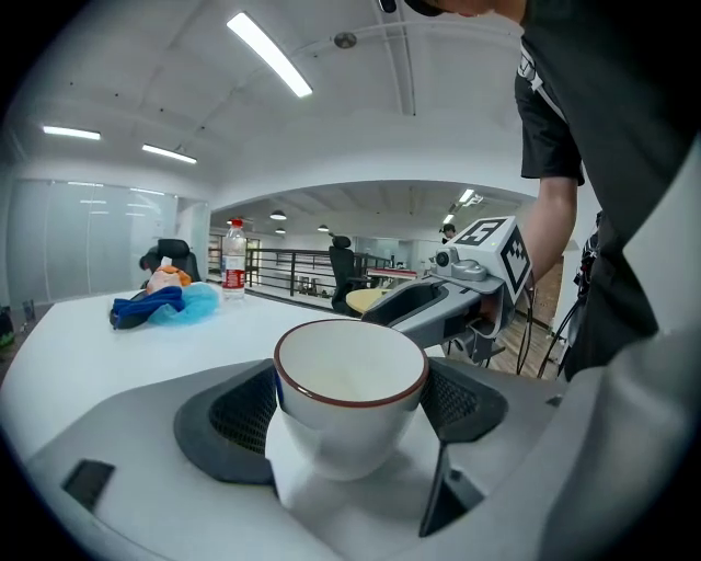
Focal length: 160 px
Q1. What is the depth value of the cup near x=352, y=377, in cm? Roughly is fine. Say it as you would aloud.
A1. six centimetres

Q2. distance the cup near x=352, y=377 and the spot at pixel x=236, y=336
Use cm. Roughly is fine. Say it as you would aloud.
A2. twenty-seven centimetres

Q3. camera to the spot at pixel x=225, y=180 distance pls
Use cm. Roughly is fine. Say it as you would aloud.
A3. three hundred forty-two centimetres

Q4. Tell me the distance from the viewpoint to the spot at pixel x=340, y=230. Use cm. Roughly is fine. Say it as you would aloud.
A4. four hundred ninety-three centimetres

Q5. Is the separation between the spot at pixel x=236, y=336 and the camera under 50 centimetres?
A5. yes

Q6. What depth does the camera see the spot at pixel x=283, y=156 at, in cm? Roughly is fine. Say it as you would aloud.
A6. two hundred seventy-eight centimetres

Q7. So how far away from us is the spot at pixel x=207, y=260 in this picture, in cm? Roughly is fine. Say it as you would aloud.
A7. three hundred eighty-four centimetres

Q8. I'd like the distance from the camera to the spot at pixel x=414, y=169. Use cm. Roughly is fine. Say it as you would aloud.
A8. two hundred eleven centimetres

